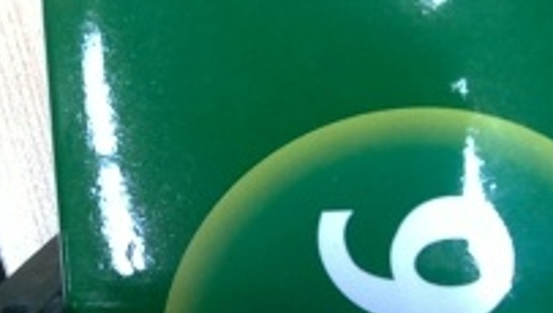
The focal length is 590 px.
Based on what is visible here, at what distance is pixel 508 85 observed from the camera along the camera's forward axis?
0.061 metres

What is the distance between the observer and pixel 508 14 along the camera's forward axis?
61mm

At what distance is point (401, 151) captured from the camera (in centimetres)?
6.3

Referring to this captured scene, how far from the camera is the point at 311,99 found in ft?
0.210

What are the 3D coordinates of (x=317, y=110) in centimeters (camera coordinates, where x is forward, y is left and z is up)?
(6.4, -0.5, 0.5)

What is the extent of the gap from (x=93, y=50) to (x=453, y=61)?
3.9cm

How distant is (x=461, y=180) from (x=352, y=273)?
0.016 metres

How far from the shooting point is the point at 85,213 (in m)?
0.069

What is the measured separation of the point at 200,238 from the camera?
67mm

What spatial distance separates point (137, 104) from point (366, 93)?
0.025 m

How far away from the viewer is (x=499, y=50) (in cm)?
6.1

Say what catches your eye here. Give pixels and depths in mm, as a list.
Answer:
- green box (412, 202): 63 mm

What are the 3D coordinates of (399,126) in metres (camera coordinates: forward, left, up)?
(0.063, -0.013, 0.003)

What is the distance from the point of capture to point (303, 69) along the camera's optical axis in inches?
2.52

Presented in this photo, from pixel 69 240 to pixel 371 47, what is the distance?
0.133 feet
